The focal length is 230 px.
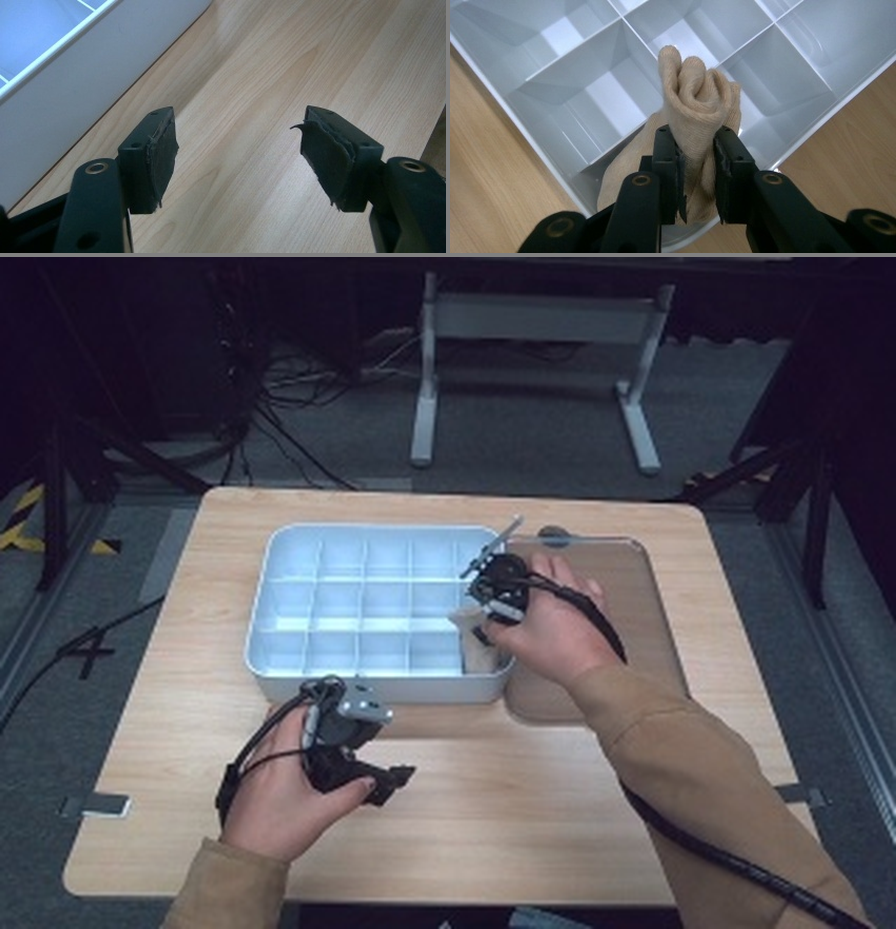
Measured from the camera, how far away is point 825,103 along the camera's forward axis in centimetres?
13.7

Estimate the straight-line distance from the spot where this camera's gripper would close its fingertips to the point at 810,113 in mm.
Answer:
86

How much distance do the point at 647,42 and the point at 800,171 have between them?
0.173 metres

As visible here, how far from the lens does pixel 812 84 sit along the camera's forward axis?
0.159 meters

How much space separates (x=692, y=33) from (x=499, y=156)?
191 millimetres

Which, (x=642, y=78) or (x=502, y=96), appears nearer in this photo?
(x=502, y=96)

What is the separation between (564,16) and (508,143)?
0.379 ft

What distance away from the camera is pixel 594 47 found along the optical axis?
0.492 feet

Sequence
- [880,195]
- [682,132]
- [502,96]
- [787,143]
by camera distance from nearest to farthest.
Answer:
[682,132] < [502,96] < [787,143] < [880,195]

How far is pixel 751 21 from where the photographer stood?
169 millimetres

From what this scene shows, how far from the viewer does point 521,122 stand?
0.353 feet

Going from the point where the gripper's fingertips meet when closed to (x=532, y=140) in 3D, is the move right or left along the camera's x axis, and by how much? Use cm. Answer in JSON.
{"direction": "left", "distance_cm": 7.4}

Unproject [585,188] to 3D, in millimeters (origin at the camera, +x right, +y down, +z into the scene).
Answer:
(-42, 30, 110)

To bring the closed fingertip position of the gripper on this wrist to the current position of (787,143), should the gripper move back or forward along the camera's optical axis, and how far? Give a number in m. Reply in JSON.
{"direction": "forward", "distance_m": 0.018}

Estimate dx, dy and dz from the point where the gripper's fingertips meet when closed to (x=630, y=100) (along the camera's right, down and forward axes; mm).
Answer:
(-44, -28, 80)

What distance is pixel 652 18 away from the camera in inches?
6.68

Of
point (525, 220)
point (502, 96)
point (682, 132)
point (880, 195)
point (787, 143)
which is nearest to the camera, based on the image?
point (682, 132)

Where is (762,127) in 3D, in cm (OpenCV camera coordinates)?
(7.4, 0.1, 18.9)

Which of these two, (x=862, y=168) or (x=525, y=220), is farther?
(x=862, y=168)

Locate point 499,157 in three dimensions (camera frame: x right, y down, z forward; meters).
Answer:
(-0.137, 0.025, 0.180)

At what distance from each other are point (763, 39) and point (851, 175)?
0.473ft

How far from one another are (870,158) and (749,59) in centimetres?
14.2

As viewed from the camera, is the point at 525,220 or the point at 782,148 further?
the point at 525,220

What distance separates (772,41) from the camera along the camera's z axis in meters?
0.163

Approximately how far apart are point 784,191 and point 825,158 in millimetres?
175

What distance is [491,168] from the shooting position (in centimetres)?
17.9

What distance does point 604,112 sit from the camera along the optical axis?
0.189m
